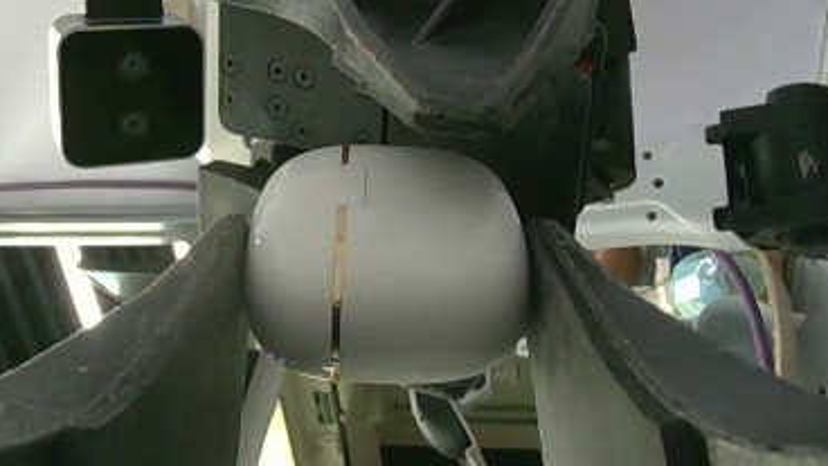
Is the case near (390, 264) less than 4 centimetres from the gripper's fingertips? yes
